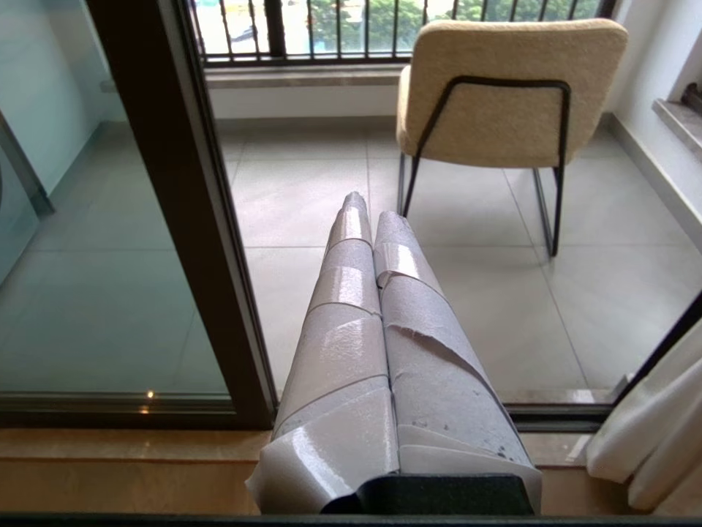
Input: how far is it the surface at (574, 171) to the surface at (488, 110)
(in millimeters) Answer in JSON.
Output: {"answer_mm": 930}
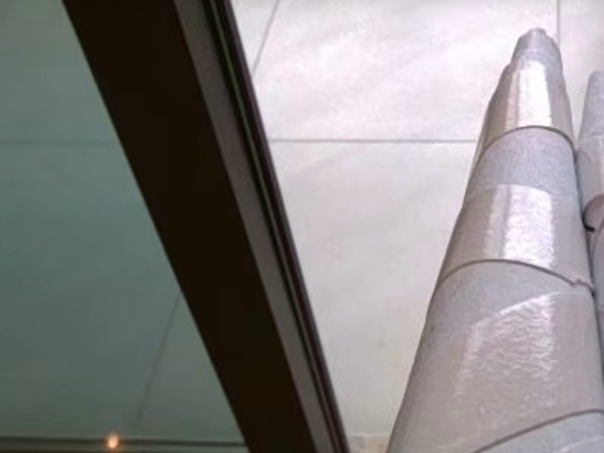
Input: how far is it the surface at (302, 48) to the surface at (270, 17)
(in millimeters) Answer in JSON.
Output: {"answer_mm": 128}
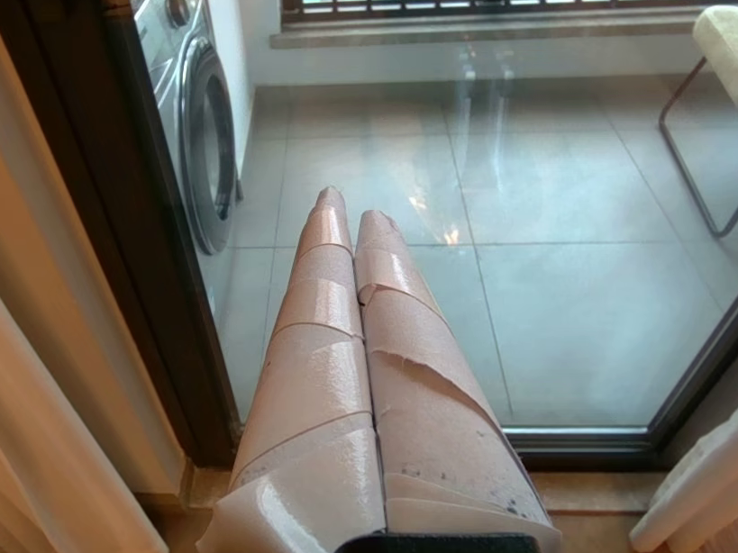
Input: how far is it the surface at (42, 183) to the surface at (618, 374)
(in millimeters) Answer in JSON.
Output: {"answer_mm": 980}
